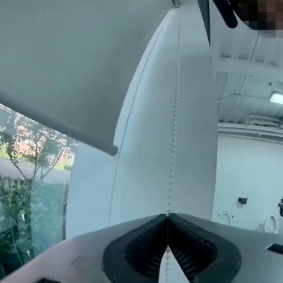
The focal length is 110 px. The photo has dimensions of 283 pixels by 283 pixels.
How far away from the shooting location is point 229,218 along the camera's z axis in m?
1.384

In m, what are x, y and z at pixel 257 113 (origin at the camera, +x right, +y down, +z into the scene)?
(2.479, -0.742, 1.710)

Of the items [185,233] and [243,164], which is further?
[243,164]

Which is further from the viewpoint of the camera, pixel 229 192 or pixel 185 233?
pixel 229 192

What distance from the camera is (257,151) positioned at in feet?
5.907

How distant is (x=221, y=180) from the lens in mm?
1986

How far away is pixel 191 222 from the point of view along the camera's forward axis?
66 millimetres

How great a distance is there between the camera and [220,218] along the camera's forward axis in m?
1.476

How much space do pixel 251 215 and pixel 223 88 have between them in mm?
2661

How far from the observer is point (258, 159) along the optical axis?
1732 mm

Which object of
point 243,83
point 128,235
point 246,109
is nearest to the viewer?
point 128,235

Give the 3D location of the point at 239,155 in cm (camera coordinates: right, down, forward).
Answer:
(223.9, 25.7, 200.4)

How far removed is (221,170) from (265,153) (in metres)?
1.248

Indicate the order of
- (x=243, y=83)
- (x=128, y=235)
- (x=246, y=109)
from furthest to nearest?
(x=246, y=109) → (x=243, y=83) → (x=128, y=235)

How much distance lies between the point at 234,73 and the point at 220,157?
1.788 metres

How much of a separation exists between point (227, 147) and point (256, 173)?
0.911 meters

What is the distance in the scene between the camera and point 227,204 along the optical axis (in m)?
1.713

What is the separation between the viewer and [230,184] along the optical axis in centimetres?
184.7

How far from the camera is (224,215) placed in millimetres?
1473

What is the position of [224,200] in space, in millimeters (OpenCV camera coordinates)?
(1729, 1228, 1778)

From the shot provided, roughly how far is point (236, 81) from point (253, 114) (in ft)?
3.524

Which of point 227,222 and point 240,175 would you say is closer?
point 227,222

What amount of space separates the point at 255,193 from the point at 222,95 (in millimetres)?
2216
